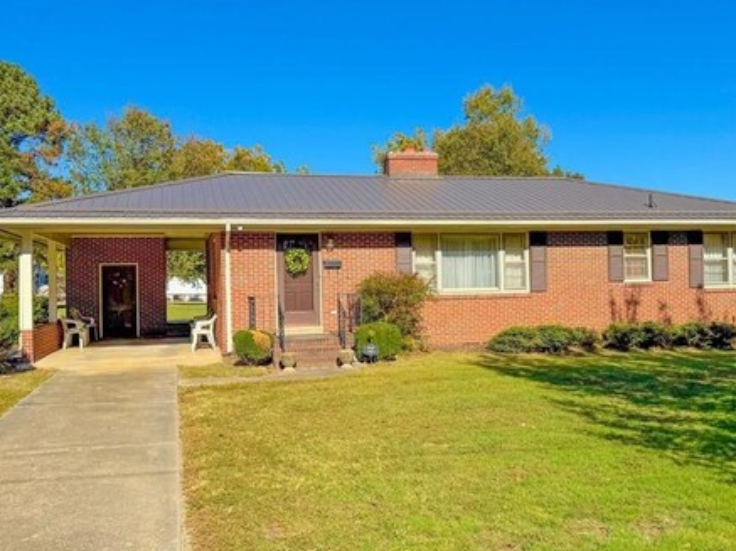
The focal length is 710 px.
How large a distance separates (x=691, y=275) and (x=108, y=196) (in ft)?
42.3

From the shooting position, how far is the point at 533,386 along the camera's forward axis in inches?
381

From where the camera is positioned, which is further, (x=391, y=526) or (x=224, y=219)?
(x=224, y=219)

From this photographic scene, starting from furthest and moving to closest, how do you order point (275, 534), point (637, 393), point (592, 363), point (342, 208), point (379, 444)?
1. point (342, 208)
2. point (592, 363)
3. point (637, 393)
4. point (379, 444)
5. point (275, 534)

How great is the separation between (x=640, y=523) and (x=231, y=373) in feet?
27.5

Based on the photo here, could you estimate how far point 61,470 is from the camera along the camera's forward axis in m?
6.03

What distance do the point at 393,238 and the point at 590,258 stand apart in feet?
14.6

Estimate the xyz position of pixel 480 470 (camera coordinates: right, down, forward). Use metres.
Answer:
(0.89, 1.54, 5.59)

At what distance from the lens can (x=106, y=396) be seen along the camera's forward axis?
9648mm

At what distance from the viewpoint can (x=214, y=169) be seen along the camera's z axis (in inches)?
1363

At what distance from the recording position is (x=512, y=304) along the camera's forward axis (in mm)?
15089

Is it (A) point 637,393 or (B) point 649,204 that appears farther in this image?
(B) point 649,204

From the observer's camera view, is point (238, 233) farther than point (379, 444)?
Yes

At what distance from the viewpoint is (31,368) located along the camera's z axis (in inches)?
495

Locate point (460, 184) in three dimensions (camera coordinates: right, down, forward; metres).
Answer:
(2.44, -2.39, 18.53)

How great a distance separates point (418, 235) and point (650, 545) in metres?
11.2

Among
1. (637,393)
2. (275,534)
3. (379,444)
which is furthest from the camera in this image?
(637,393)

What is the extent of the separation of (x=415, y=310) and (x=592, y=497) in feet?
30.6

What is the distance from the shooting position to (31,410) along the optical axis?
28.8ft

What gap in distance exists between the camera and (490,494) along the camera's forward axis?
4.99 metres

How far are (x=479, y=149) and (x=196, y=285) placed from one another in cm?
1851

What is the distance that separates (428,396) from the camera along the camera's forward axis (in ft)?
29.6

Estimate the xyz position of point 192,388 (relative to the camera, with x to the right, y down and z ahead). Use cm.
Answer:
(-251, 162, 1030)
